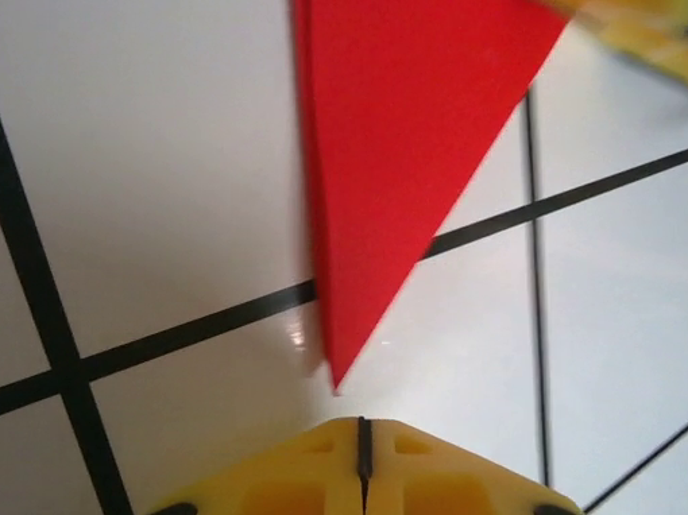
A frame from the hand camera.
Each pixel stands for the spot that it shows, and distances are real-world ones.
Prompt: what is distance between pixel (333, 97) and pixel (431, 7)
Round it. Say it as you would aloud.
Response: three centimetres

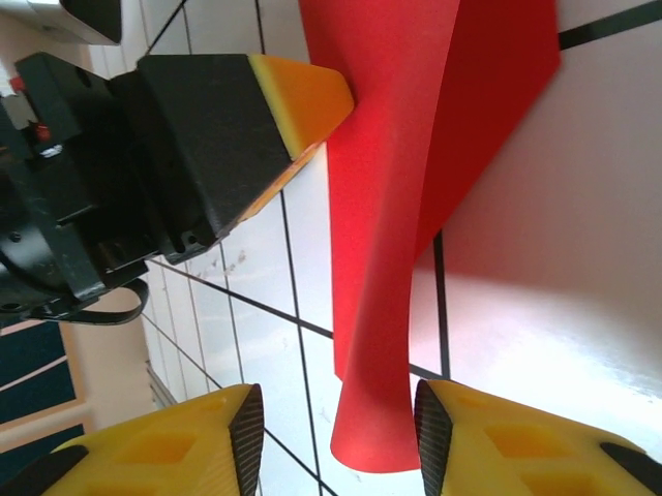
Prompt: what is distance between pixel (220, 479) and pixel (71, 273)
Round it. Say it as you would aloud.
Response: eight centimetres

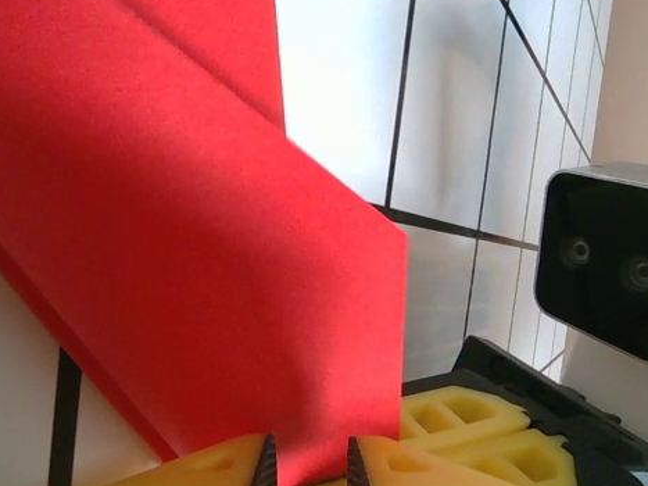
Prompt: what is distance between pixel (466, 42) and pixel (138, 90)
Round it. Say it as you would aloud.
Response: sixteen centimetres

